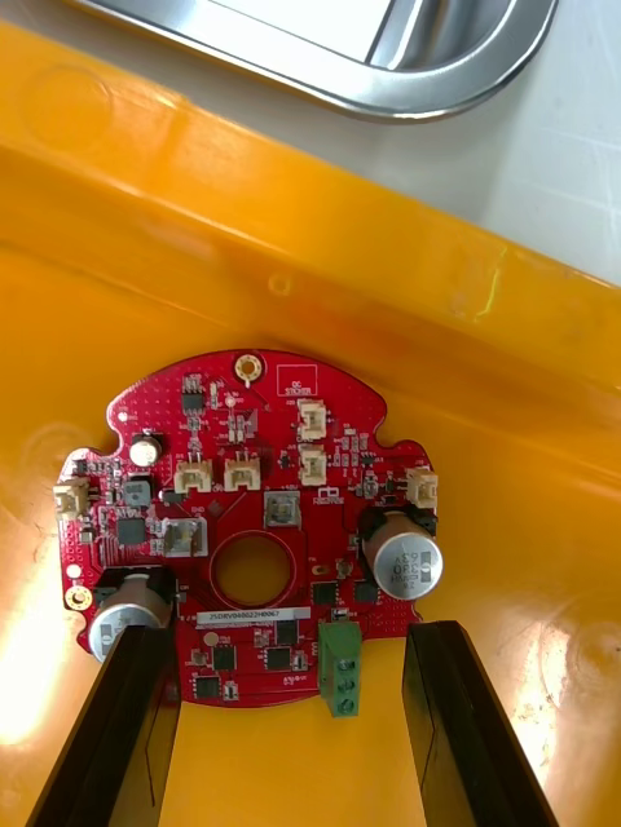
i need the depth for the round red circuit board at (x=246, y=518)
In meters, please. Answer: It's roughly 0.123 meters from the lens.
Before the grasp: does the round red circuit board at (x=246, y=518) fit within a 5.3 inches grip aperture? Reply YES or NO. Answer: YES
